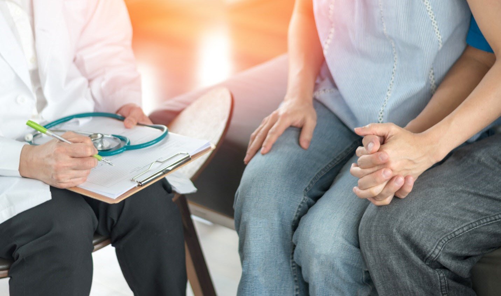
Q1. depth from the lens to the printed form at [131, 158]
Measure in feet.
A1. around 4.1 feet

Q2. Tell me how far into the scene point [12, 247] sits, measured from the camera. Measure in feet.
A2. around 4.0 feet

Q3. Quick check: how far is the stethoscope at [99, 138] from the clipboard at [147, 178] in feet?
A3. around 0.5 feet

